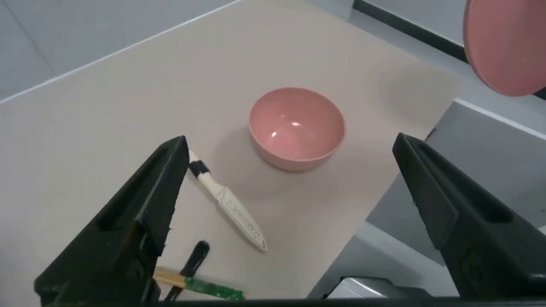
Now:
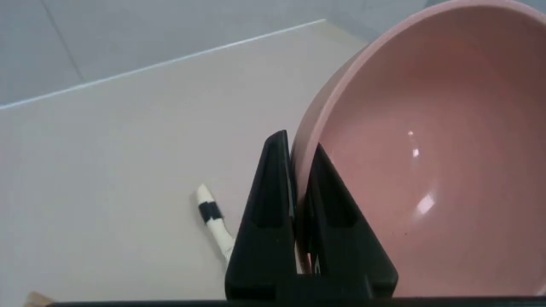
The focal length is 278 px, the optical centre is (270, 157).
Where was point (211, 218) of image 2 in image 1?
[200, 172]
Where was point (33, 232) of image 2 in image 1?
[55, 207]
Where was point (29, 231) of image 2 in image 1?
[51, 207]
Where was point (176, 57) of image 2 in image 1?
[138, 38]
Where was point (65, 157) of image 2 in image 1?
[60, 144]
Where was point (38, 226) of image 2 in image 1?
[57, 202]
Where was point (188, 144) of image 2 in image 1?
[167, 117]
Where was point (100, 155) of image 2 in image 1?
[92, 138]
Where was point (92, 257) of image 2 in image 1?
hidden
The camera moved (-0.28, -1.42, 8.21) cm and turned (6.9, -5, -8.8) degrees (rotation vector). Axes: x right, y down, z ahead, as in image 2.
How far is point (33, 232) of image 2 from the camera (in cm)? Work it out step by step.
Same point in image 1: (55, 207)
Lens distortion: small
With the camera's turn undone = (55, 207) rotated by (-6.9, 5, 8.8) degrees = (80, 207)
Disparity in x = 80 - 33 = 47 px
Pixels from centre = 80 - 270 = -190 px
Depth = (focal length * move right - pixels from centre * move ahead) / disparity = (278 * (-0.28) - (-190) * 8.21) / 47 = (-77.84 - (-1559.9)) / 47 = 1482.06 / 47 = 31.5 cm
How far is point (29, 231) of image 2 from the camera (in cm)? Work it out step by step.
Same point in image 1: (51, 207)
Lens distortion: small
With the camera's turn undone = (51, 207) rotated by (-6.9, 5, 8.8) degrees = (77, 207)
Disparity in x = 77 - 29 = 48 px
Pixels from centre = 77 - 270 = -193 px
Depth = (focal length * move right - pixels from centre * move ahead) / disparity = (278 * (-0.28) - (-193) * 8.21) / 48 = (-77.84 - (-1584.53)) / 48 = 1506.69 / 48 = 31.4 cm
